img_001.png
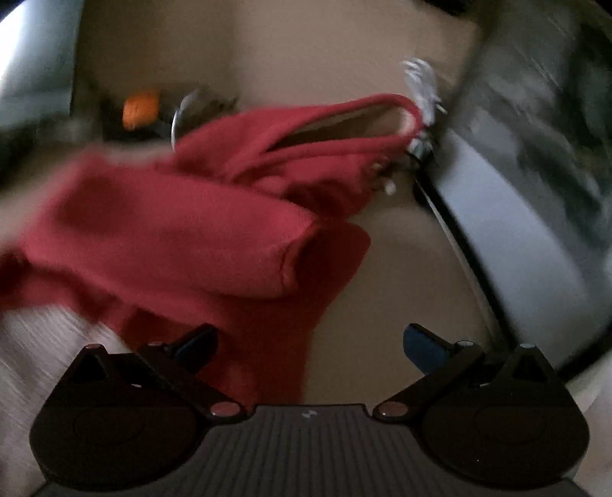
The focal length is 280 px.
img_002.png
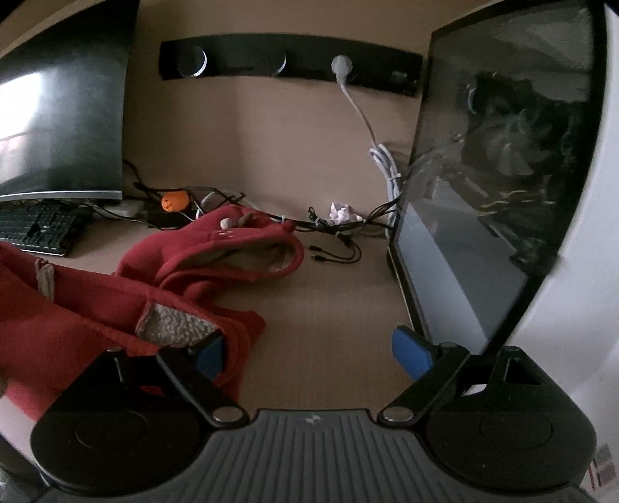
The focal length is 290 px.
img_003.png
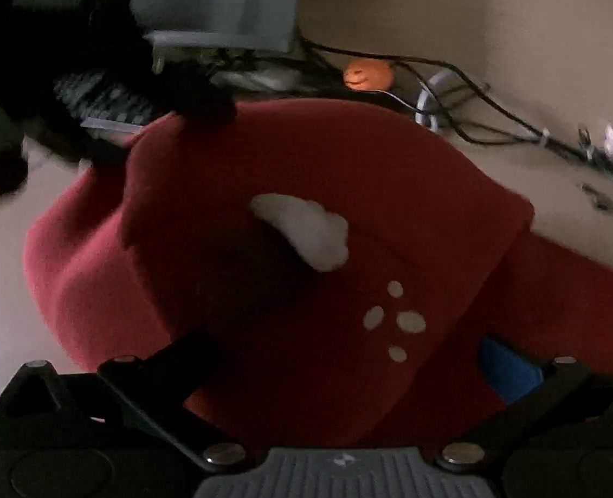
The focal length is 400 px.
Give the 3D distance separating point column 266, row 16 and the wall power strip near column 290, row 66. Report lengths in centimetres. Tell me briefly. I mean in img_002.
About 10.3 centimeters.

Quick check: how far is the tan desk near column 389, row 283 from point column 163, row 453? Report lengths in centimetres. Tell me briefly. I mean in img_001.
Just about 26.8 centimeters.

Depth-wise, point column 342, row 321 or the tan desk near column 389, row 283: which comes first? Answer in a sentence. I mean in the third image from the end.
I'd say point column 342, row 321.

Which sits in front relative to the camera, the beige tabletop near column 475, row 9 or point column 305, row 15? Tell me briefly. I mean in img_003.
The beige tabletop near column 475, row 9, it seems.

